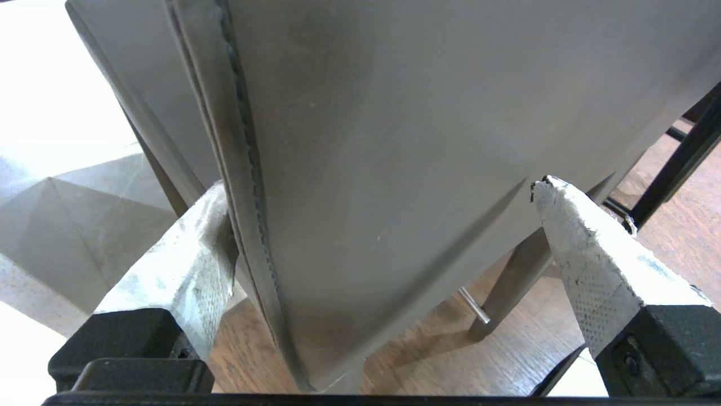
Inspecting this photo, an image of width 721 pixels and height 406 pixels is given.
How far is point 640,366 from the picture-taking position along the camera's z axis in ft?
0.270

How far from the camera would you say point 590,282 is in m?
0.102

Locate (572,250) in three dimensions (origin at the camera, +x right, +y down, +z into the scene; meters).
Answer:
(0.064, 0.012, 0.111)

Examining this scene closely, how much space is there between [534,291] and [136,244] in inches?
35.39

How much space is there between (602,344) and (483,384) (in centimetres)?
69.7

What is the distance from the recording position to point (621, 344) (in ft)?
0.290

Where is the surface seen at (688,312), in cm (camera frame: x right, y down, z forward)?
(7.1, 2.2, 7.9)

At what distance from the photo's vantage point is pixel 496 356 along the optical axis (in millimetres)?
737

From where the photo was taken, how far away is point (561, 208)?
11.9 centimetres

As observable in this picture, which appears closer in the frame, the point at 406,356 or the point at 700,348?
the point at 700,348

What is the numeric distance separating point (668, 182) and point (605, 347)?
69.7 centimetres

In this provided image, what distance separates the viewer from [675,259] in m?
0.962

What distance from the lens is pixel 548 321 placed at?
0.799 m

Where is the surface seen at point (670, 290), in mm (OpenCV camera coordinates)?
(71, 19, 84)

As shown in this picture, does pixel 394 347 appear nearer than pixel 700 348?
No

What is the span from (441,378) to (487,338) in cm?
13.6

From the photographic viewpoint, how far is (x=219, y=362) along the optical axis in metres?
0.679

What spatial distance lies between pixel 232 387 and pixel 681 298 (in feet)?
2.343

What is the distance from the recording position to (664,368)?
0.076 meters

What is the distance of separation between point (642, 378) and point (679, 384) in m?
0.010
